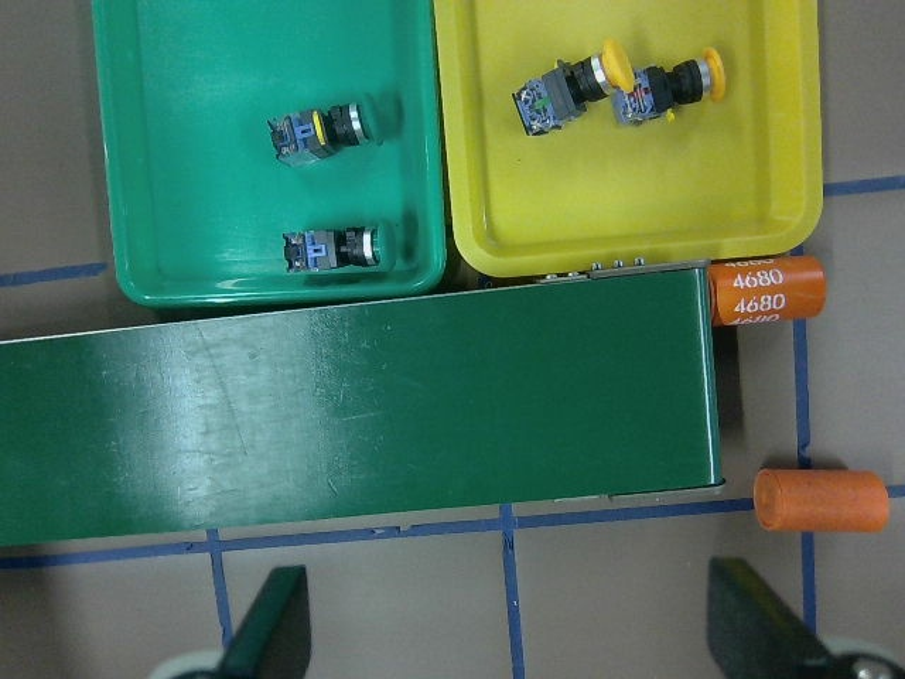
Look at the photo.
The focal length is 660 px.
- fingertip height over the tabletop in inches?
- The drop is 14.3 inches.
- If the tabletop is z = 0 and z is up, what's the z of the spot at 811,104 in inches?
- Its height is 1.2 inches.
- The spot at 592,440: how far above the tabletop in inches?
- It's 2.9 inches up.
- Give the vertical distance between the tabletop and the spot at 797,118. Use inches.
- Its height is 1.0 inches.
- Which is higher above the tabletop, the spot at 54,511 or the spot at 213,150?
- It's the spot at 54,511.
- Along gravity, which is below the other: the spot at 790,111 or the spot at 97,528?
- It's the spot at 790,111.
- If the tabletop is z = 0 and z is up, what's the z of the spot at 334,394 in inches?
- Its height is 2.9 inches.
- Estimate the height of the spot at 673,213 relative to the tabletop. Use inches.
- It's 0.0 inches up.
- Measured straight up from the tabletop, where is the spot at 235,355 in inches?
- It's 2.8 inches up.
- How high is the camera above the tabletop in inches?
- It's 20.4 inches up.
